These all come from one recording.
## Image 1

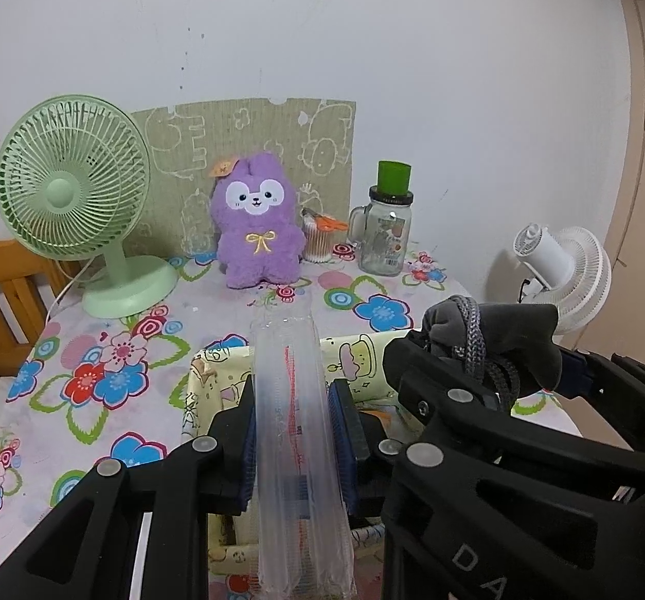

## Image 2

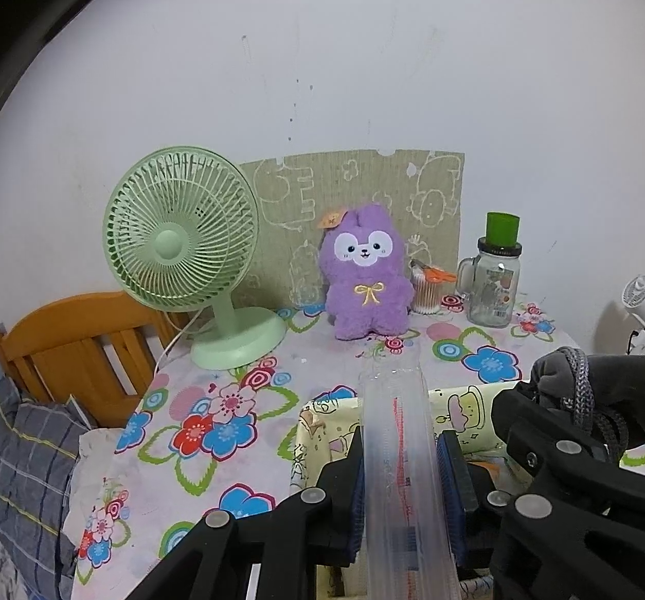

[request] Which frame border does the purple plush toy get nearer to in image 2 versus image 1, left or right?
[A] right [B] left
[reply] [A]
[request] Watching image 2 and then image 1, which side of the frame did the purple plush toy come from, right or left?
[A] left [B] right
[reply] [B]
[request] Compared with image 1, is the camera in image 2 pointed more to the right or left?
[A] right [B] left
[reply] [B]
